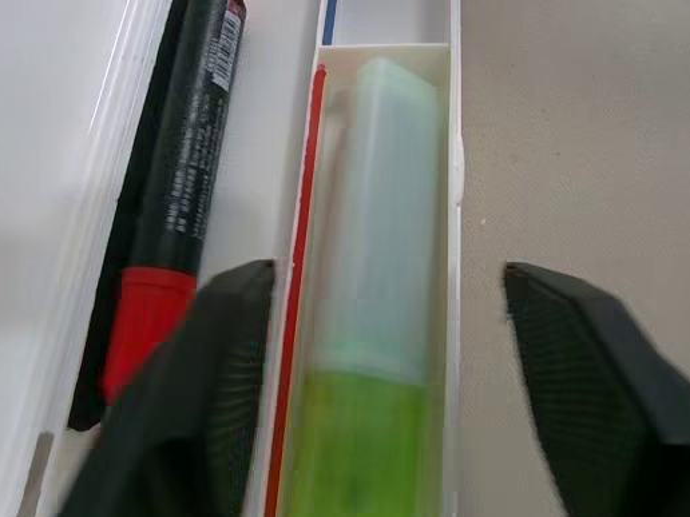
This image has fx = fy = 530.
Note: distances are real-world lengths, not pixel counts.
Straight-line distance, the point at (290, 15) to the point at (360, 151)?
6.9 cm
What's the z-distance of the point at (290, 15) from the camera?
16.6 cm
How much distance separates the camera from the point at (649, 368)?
6.6 cm
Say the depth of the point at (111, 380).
12.0 cm
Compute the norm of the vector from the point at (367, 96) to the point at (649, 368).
9.3 cm
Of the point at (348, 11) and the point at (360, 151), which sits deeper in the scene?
The point at (348, 11)
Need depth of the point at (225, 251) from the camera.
14.2 cm
